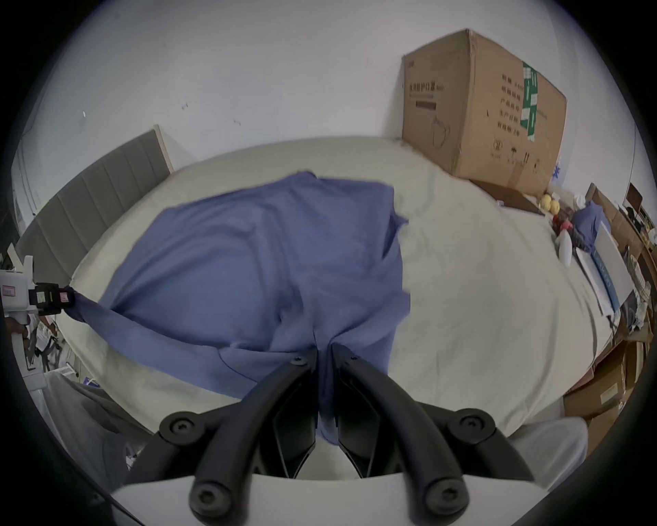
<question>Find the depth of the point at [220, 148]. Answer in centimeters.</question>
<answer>94.8 centimeters</answer>
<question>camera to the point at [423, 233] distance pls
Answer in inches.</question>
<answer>11.9 inches</answer>
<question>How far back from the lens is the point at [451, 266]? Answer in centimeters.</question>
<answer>25.4 centimeters</answer>
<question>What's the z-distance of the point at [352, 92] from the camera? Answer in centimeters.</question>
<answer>74.8 centimeters</answer>
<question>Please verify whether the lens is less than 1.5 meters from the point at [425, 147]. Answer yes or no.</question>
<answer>yes</answer>
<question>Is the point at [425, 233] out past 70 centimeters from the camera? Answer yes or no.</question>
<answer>no</answer>
